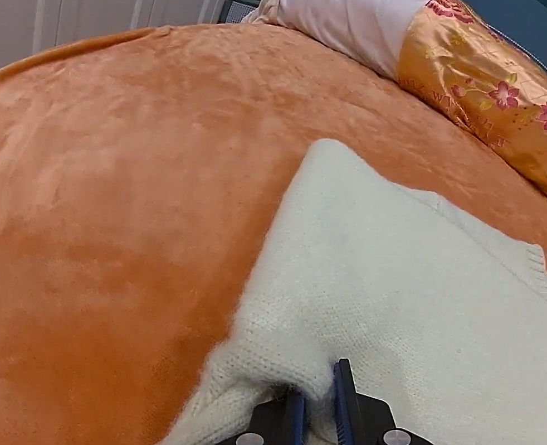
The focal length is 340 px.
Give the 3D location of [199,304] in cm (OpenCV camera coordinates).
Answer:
(-2.7, 2.9, 12.0)

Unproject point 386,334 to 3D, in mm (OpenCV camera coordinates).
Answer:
(45, 44, 126)

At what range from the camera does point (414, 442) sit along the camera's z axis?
6.2 centimetres

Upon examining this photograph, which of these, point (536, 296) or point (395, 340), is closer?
point (395, 340)

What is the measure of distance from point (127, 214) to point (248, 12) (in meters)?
1.488

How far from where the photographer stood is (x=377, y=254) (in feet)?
0.506

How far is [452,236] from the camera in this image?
0.619 ft

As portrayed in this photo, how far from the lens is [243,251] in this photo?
0.483 ft

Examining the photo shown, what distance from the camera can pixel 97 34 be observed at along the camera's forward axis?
2.950ft

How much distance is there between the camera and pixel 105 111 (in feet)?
0.673

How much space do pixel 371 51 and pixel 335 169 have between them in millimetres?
565

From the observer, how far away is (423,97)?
0.609 metres

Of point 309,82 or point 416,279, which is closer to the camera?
point 416,279

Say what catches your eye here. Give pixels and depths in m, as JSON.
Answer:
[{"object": "cream sweater", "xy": [430, 305], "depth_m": 0.146}, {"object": "flowered pillow", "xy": [524, 121], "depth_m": 0.504}]

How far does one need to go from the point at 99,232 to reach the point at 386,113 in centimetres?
38.1

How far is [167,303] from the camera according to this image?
117mm

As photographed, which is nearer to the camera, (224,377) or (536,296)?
(224,377)

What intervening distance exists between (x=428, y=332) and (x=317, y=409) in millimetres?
72
